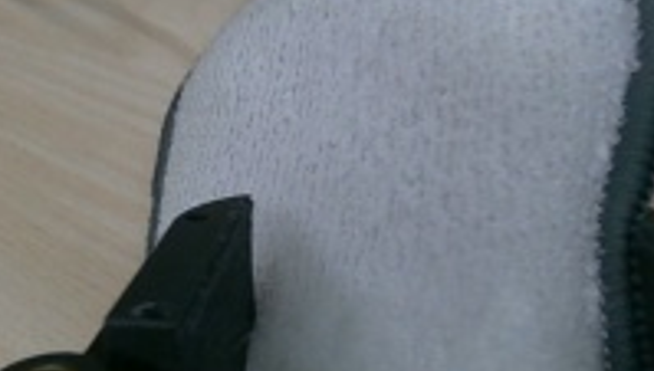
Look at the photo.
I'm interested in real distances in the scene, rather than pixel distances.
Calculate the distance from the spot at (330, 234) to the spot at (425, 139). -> 0.019 m
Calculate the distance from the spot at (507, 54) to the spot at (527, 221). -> 0.024 m
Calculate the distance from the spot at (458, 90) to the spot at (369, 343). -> 0.037 m
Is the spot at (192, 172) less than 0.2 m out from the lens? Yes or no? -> Yes
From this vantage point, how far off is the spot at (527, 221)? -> 0.090 m
